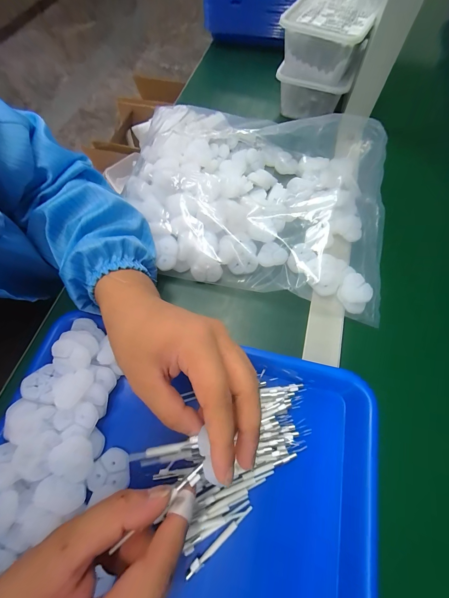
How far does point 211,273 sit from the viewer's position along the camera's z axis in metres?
0.31

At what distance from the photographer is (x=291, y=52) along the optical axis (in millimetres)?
375

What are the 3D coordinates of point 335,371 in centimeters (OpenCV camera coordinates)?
(10.8, 7.0, 25.0)

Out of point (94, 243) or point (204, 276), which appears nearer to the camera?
point (94, 243)

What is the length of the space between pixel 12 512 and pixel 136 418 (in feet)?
0.36

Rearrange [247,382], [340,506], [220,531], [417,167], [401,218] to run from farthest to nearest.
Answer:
[401,218] → [417,167] → [340,506] → [220,531] → [247,382]

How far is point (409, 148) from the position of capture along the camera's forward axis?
732 mm

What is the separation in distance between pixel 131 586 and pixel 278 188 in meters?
0.39

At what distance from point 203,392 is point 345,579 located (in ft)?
0.73

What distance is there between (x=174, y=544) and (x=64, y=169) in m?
0.34

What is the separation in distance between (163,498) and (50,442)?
0.14 m

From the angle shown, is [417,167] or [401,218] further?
[401,218]

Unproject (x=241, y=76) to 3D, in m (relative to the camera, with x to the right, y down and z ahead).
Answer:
(0.035, -0.454, 0.525)

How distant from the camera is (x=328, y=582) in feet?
0.73

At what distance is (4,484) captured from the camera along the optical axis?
208 millimetres

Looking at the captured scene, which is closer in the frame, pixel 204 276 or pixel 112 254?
pixel 112 254

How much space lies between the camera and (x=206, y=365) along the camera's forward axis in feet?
0.56

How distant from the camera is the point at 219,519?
0.22 meters

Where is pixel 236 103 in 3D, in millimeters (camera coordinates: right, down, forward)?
(24, -406, 535)

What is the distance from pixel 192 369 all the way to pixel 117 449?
0.465 ft

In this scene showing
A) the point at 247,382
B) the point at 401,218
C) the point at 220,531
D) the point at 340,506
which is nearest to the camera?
the point at 247,382

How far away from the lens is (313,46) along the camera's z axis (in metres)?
0.35

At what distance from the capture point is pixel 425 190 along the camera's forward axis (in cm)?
79.9
